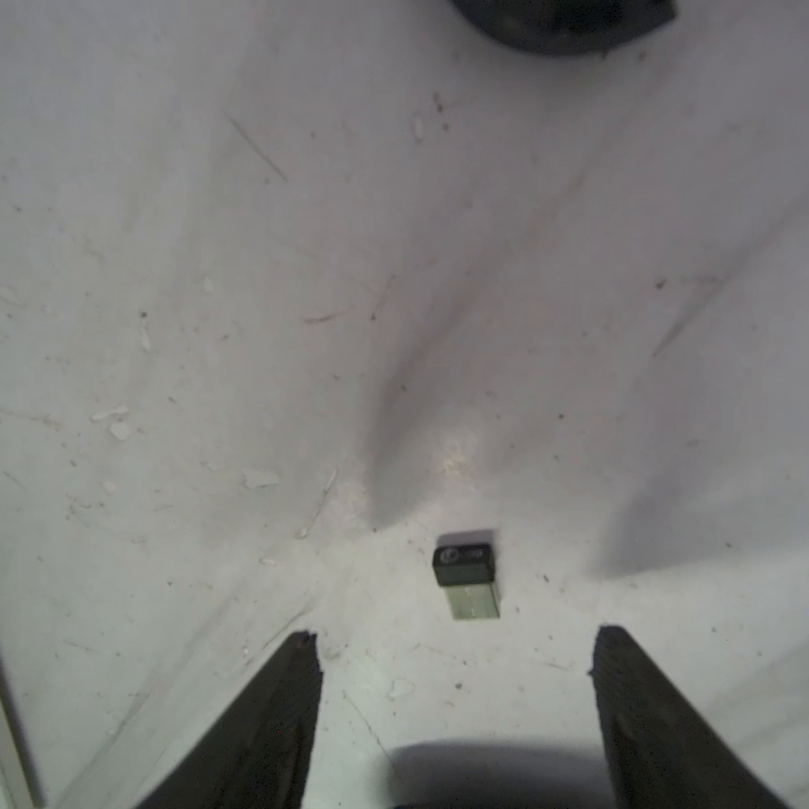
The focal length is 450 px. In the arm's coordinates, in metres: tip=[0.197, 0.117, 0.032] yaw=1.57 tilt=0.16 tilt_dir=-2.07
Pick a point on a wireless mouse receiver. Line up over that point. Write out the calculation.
Wireless mouse receiver: at (464, 582)
Going straight down, the gripper lands at: (464, 592)
Error right in the picture ≈ -0.001 m
Error up in the picture ≈ 0.003 m
Picture right, in the arm's axes = (cos(yaw), sin(yaw)) = (cos(1.57), sin(1.57)) = (0.001, 1.000)
Picture up, in the arm's axes = (-sin(yaw), cos(yaw)) = (-1.000, 0.001)
Move = error right × picture right + error up × picture up = -0.001 × (0.001, 1.000) + 0.003 × (-1.000, 0.001) = (-0.003, -0.001) m
New position = tip + move = (0.197, 0.117) + (-0.003, -0.001) = (0.194, 0.116) m
Distance to move = √((-0.003)² + (-0.001)²) = 0.003 m
Already lined up (within 0.02 m)? 0.003 < 0.02, so yes
